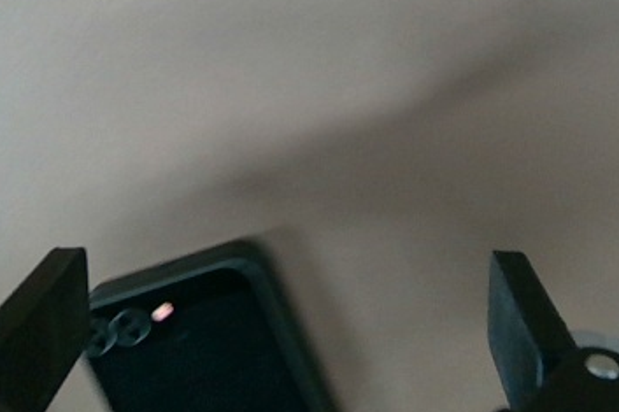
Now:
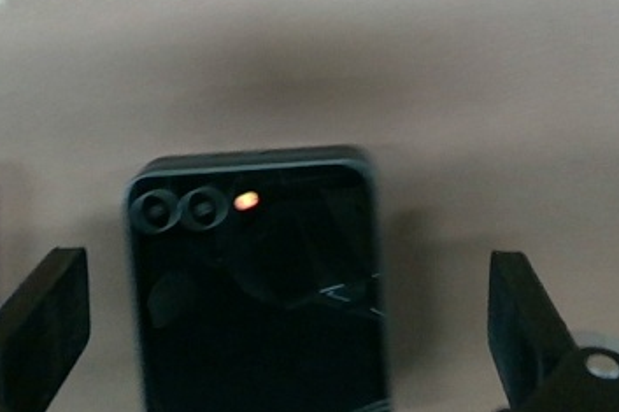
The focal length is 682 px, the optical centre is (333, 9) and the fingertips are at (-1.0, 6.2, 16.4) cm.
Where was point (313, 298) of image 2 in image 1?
[241, 375]
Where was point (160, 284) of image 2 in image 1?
[120, 390]
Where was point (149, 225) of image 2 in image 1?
[97, 348]
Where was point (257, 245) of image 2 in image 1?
[181, 346]
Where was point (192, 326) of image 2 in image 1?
out of view
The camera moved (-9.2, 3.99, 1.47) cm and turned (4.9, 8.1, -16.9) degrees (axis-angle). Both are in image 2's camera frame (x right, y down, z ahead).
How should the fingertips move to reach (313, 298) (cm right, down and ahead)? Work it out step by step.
In image 1: (241, 375)
Lens distortion: small
Without the rotation = (241, 375) rotated by (-4.9, -8.1, 16.9) degrees = (11, 408)
Shift in x = 11 - 313 = -302 px
Pixels from centre = 11 - 333 = -322 px
Depth = (focal length * move right - pixels from centre * move ahead) / shift = (682 * (-9.2) - (-322) * 1.47) / (-302) = (-6274.4 - (-473.34)) / (-302) = -5801.06 / (-302) = 19.2 cm
Right of the camera = (x - centre x) * depth / focal length = (313 - 333) * 19.2 / 682 = -0.6 cm
Down from the camera = (y - centre y) * depth / focal length = (298 - 9) * 19.2 / 682 = 8.1 cm
Offset = (right, down, depth) - fingertips = (-0.6, 8.1, 19.2) - (-1.0, 6.2, 16.4) = (0.4, 1.9, 2.8) cm
Would closing now pinch that exact spot? no
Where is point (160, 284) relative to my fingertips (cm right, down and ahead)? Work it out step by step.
In image 1: (120, 390)
Lens distortion: small
Without the rotation = (120, 390) rotated by (-4.9, -8.1, 16.9) degrees = (-132, 395)
Shift in x = -132 - 160 = -292 px
Pixels from centre = -132 - 333 = -465 px
Depth = (focal length * move right - pixels from centre * move ahead) / shift = (682 * (-9.2) - (-465) * 1.47) / (-292) = (-6274.4 - (-683.55)) / (-292) = -5590.85 / (-292) = 19.1 cm
Right of the camera = (x - centre x) * depth / focal length = (160 - 333) * 19.1 / 682 = -4.8 cm
Down from the camera = (y - centre y) * depth / focal length = (284 - 9) * 19.1 / 682 = 7.7 cm
Offset = (right, down, depth) - fingertips = (-4.8, 7.7, 19.1) - (-1.0, 6.2, 16.4) = (-3.8, 1.5, 2.7) cm
Would closing now pinch that exact spot? no
